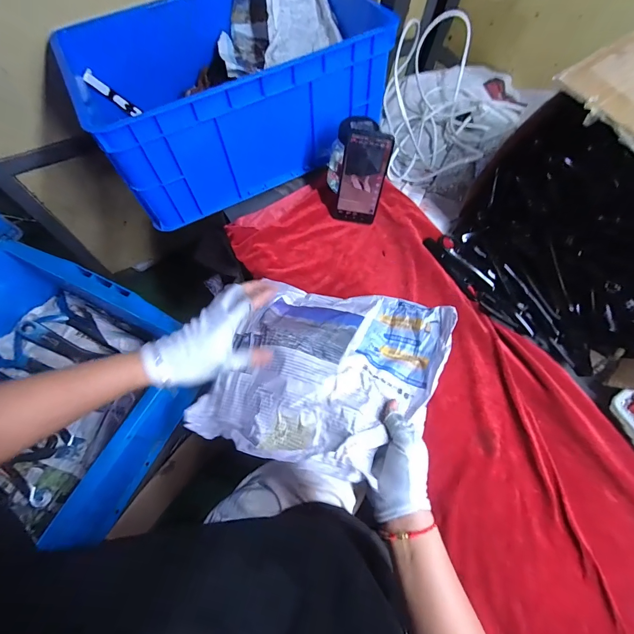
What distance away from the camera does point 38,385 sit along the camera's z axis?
0.311 meters

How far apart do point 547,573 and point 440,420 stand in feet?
0.774

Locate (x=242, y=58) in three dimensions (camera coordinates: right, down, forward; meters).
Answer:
(-0.163, -0.561, 0.727)

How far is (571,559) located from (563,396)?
22.5cm

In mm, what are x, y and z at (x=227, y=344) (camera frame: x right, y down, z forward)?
(-95, 29, 352)

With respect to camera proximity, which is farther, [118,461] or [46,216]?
[46,216]

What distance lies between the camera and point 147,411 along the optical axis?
1.487 ft

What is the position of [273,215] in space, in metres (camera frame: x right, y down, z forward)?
(-0.085, -0.196, 0.647)

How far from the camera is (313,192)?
66.9cm

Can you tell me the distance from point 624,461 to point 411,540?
0.404m

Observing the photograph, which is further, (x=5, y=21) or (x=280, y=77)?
(x=5, y=21)

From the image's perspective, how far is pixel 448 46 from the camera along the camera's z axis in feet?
3.135

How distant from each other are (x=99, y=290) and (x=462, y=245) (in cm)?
62.2

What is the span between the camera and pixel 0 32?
593 mm

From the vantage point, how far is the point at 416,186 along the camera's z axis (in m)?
0.698

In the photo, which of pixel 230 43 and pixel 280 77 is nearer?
pixel 280 77

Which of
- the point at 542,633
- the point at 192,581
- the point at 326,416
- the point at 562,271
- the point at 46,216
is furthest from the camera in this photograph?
the point at 46,216

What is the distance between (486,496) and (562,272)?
38.6 cm

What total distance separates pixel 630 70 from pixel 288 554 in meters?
0.652

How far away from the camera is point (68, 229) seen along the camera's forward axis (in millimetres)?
941

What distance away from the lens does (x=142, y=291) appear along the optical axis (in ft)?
4.124

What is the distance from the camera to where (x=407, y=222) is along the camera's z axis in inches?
25.20

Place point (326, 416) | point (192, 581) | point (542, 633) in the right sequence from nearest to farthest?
1. point (192, 581)
2. point (326, 416)
3. point (542, 633)
